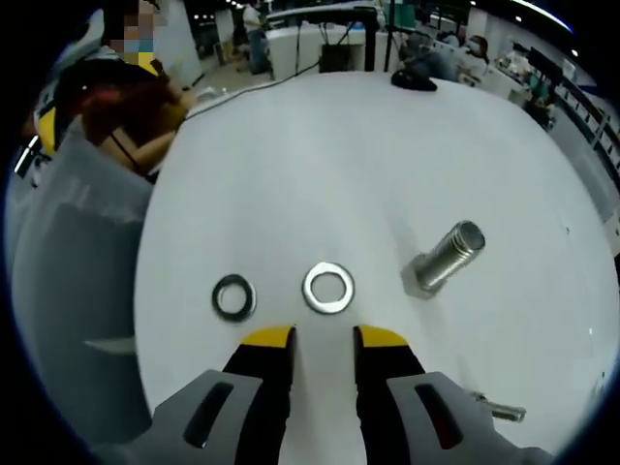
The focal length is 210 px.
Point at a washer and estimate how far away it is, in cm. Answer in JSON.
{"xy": [322, 268], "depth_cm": 14.0}
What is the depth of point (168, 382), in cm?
9.8
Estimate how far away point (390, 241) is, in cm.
14.7
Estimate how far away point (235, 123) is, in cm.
24.8
